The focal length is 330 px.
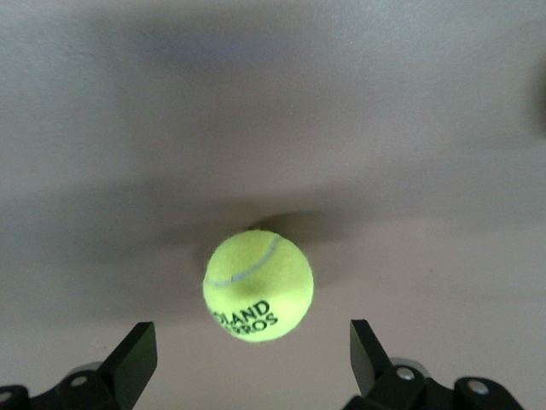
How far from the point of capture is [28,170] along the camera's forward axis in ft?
0.684

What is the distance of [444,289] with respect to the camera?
25.0 centimetres

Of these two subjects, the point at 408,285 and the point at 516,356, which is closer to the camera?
the point at 408,285

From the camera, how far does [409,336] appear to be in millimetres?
278

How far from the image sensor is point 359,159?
199 mm

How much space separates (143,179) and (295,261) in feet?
0.357

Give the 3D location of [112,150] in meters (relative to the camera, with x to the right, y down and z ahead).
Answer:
(-0.099, -0.034, 0.200)

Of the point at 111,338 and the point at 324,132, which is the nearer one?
the point at 324,132

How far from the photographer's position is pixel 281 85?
17.8 cm

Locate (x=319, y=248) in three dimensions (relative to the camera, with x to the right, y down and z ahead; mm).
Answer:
(31, 29, 234)

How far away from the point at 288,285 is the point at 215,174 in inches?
3.21

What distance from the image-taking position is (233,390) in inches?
12.85

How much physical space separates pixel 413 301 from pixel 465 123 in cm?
14.2

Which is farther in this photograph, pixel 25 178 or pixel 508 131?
pixel 25 178

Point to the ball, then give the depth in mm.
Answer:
[258,288], 180 mm

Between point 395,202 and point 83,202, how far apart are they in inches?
8.12

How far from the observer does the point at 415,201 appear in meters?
0.212

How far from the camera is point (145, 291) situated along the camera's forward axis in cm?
26.0
